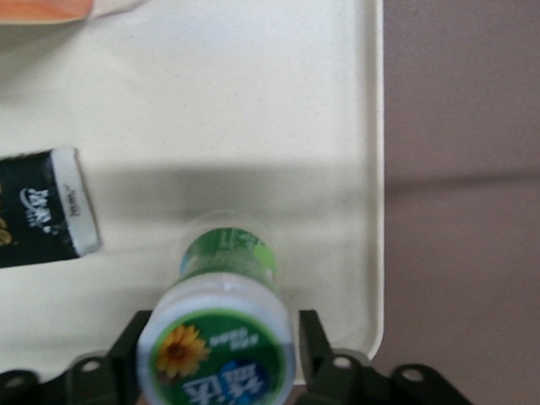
<question>Left or right: where is the cream tray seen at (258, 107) relative to the jaws?</question>
<answer>Right.</answer>
<question>wrist cam says up or down from the gripper axis for the cream tray?</question>
<answer>Up.</answer>
<question>Please report the distance between the fingertips and the green gum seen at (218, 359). (Unit: meters)</question>
<answer>0.033 m.</answer>
